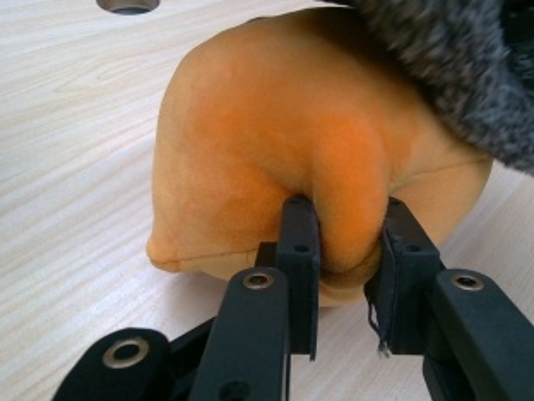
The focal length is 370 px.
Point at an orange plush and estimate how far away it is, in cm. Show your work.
Pixel: (295, 115)
Endpoints: (182, 61), (376, 270)
Size in pixels = √((376 - 182)² + (270 - 61)²) = 285 px
Actual size ≈ 7.3 cm
Distance = focal length × actual size / size in pixels = 370 × 7.3 / 285 = 9.5 cm
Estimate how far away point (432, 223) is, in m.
0.114
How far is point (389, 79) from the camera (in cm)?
8.4
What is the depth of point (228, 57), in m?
0.092
